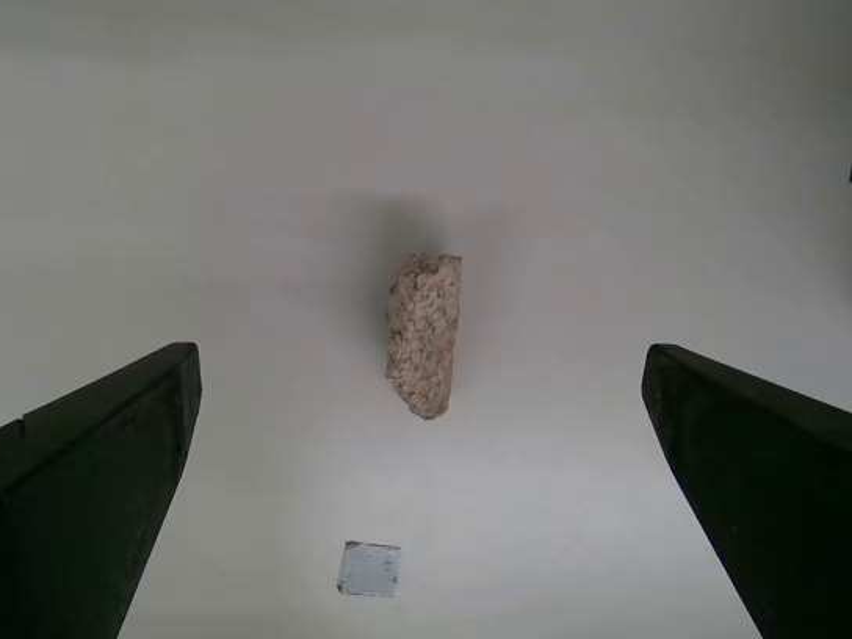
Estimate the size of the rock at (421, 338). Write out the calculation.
Physical span ≈ 6.1 cm
Endpoints: (417, 413), (426, 254)
Span in the image = sqrt((426 - 417)^2 + (413 - 254)^2) = 159 px
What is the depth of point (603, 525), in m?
0.277
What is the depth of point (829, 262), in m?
0.267
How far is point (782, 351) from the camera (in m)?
0.271
